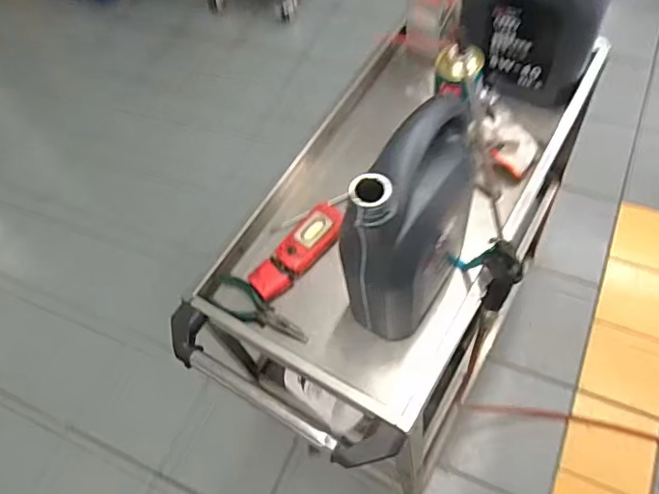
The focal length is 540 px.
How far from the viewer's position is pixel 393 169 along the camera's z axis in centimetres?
53.2

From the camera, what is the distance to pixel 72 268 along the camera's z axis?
1.983 m

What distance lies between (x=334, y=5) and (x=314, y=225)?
73.53 inches

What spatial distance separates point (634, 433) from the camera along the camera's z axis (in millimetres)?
1320

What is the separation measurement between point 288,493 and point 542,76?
1.106 metres

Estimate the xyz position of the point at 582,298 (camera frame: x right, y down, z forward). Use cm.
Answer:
(68.8, 14.1, 148.0)

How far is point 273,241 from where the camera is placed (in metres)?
0.836

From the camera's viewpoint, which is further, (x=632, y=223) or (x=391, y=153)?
(x=632, y=223)

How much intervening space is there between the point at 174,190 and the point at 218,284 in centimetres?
138.0

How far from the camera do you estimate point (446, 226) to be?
61.6 cm

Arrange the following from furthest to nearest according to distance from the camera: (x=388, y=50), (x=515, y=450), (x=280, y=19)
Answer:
(x=280, y=19) > (x=515, y=450) > (x=388, y=50)

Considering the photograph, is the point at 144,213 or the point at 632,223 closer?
the point at 632,223

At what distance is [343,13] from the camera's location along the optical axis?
2388 millimetres

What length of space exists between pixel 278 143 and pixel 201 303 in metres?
1.386

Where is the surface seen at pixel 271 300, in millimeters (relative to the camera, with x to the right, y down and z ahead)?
(-83, 77, 779)

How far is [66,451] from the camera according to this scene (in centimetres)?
163.6

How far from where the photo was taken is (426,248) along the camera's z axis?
1.919 ft

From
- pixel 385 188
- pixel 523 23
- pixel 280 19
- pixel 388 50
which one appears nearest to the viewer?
pixel 385 188

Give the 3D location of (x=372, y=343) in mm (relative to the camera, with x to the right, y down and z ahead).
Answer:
(59, 131, 735)

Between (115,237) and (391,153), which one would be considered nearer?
(391,153)

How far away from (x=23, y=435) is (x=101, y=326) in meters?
0.429

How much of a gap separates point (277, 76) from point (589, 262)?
134.2cm

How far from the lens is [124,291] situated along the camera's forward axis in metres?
2.002
